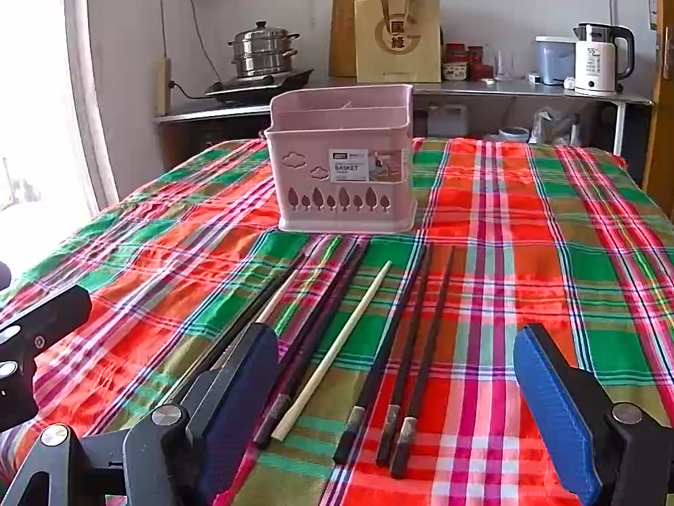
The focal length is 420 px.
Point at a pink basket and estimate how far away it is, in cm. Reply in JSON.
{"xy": [337, 143], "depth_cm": 39.2}
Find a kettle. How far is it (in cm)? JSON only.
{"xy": [597, 42], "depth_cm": 110.9}
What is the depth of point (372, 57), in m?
1.428
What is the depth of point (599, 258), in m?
0.351
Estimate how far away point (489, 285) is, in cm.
33.0
